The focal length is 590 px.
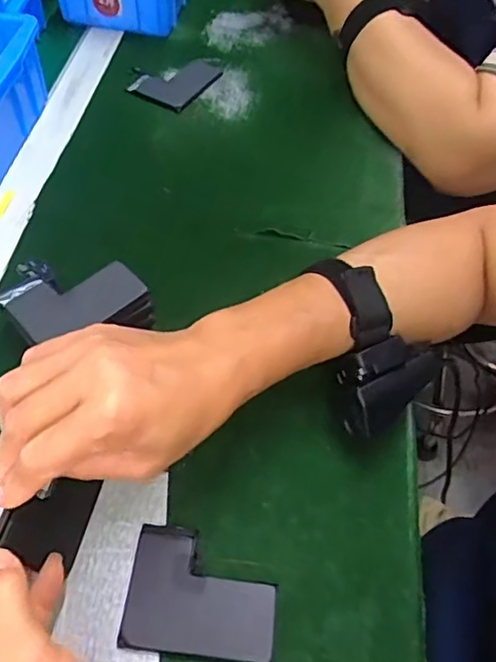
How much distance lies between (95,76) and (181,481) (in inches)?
17.04

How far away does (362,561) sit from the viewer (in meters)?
0.33

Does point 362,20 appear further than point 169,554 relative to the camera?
Yes

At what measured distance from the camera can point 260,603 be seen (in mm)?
317

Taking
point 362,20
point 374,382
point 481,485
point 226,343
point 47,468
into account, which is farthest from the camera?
point 481,485

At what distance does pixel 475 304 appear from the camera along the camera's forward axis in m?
0.38

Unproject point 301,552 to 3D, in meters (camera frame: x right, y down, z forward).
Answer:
(0.029, 0.121, 0.335)

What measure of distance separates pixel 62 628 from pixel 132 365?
147 mm

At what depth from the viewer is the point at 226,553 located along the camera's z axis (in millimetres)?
333

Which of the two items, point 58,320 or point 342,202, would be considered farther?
point 342,202

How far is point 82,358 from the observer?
0.906 ft

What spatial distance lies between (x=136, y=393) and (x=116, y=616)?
13.0 cm

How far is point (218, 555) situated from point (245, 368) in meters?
0.10

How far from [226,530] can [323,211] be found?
269mm

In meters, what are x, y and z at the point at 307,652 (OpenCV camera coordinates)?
(0.030, 0.161, 0.309)

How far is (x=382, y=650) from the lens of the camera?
31.1 cm

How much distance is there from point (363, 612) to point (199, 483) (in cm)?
11.1

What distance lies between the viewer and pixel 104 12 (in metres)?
0.61

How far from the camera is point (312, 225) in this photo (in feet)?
1.56

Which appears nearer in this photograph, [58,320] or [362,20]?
[58,320]

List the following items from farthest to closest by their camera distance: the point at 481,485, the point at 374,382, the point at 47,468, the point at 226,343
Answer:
the point at 481,485
the point at 374,382
the point at 226,343
the point at 47,468

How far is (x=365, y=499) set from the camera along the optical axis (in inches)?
13.89

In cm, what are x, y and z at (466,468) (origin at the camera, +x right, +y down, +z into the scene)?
(45.0, 28.3, 124.4)
